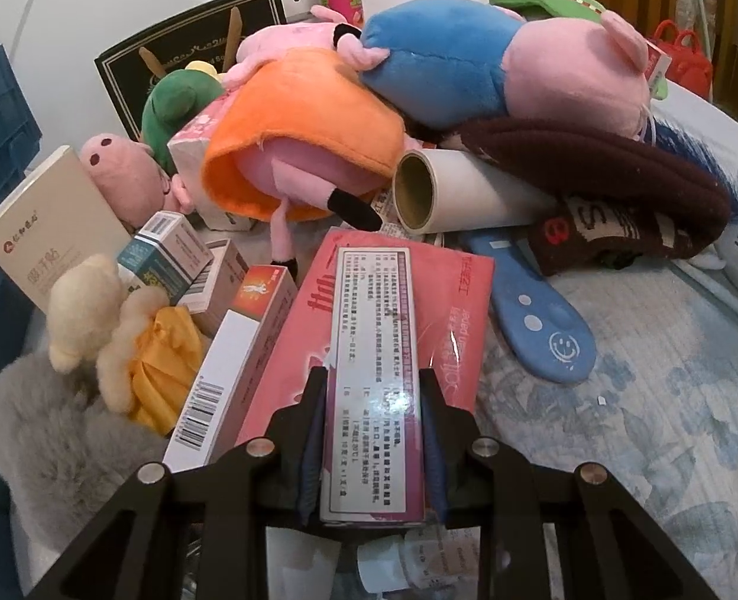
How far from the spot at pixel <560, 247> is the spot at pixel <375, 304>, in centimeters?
Approximately 11.8 centimeters.

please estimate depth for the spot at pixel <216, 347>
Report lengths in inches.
Looks like 6.4 inches.

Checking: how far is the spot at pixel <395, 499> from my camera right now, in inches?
3.5 inches from the camera.

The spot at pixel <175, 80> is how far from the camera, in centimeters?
23.0 centimeters.

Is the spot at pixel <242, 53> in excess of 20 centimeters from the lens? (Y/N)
Y

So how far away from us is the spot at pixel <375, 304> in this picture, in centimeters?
Somewhere near 12.6 centimeters.

